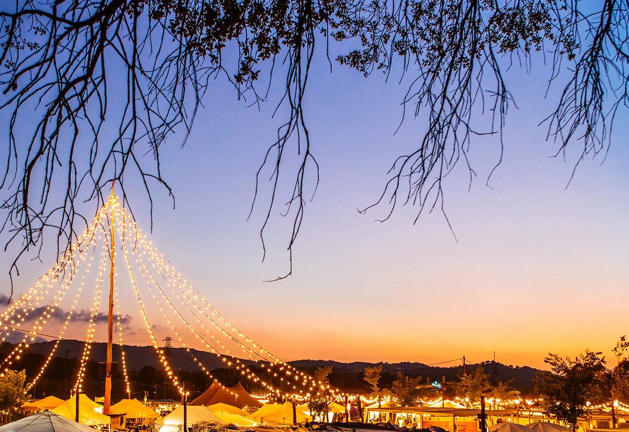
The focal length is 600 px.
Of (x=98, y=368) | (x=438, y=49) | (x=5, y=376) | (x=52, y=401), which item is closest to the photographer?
(x=438, y=49)

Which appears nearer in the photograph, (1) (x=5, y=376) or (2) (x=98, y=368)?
(1) (x=5, y=376)

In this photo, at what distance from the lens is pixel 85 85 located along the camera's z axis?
2.55m

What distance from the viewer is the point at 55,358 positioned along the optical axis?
6568 centimetres

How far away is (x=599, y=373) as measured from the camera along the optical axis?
3073cm

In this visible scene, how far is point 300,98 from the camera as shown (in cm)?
247

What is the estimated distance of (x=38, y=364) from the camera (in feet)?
205

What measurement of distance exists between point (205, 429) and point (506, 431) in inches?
328

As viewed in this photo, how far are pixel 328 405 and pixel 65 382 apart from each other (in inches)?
1210

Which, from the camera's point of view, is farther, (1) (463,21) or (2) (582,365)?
(2) (582,365)

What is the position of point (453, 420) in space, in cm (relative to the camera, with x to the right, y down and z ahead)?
(575, 848, 2509)

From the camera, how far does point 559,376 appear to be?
21167 millimetres

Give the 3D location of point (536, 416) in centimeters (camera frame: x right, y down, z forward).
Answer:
(927, 837, 2552)

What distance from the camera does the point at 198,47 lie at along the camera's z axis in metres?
3.29

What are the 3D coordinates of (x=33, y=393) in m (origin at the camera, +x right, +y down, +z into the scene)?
(-19.90, 12.59, 40.99)

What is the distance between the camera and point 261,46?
4.05 metres

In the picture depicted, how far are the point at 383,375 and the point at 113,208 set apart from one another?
5921cm

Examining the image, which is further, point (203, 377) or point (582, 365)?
point (203, 377)

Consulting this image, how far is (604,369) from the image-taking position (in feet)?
105

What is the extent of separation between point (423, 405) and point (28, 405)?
19.5 meters

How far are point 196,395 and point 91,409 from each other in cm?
3948

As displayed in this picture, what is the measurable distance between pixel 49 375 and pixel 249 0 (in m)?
67.9

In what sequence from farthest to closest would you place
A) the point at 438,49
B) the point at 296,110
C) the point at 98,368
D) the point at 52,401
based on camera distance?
the point at 98,368 → the point at 52,401 → the point at 438,49 → the point at 296,110
